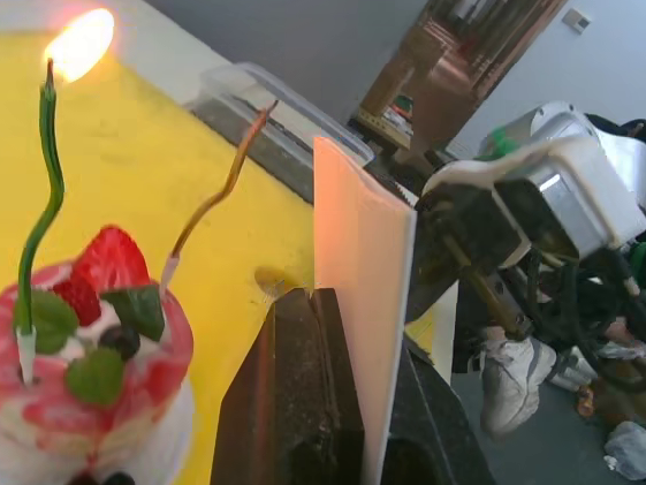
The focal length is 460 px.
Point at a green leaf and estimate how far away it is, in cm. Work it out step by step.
Location: (93, 378)
Edges: (65, 377), (122, 377)
Size in pixels = 122 - 65 = 57 px
Actual size ~ 2.0 cm
Depth = focal length * actual size / size in pixels = 460 * 2.0 / 57 = 16.1 cm
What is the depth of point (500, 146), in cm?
25.4
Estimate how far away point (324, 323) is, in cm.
7.2
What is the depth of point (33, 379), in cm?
15.8
